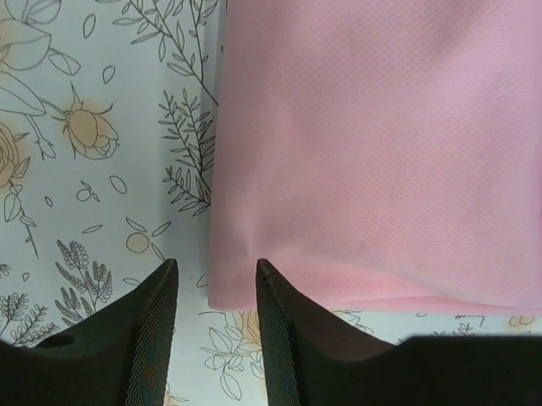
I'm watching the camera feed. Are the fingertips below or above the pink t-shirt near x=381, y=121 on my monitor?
below
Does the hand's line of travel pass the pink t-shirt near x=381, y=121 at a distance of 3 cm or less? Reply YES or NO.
NO
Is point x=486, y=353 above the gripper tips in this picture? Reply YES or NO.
NO
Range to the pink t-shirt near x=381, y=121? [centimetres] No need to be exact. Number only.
15
